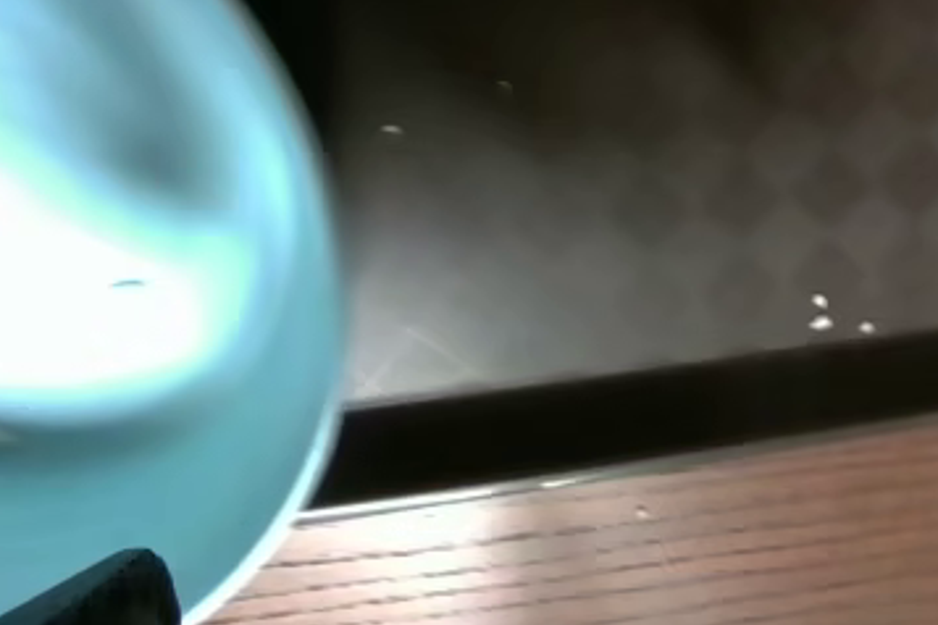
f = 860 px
Next target the light-blue bowl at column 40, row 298: what gripper-frame move gets the fingertips there, in inches? Just the number. Positive means right and down and forward.
=> (-3.5, -0.3, +2.2)
Is my end effector aligned on the black tray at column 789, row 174 inside 1 inch?
=> no
From where this photo was taken, how far away is the black tray, in inches? Just the number.
=> 6.3
